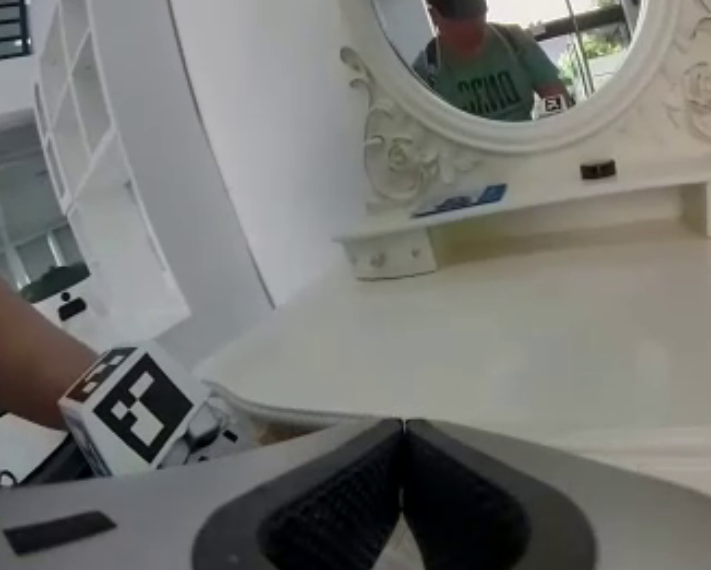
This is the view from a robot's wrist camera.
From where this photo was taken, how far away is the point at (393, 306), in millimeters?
468 mm
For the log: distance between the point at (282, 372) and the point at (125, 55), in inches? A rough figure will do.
39 in
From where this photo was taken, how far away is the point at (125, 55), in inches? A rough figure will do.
29 in
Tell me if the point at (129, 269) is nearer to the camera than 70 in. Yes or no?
yes
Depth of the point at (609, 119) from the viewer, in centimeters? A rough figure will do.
36 cm
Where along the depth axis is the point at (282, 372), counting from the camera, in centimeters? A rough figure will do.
42 cm
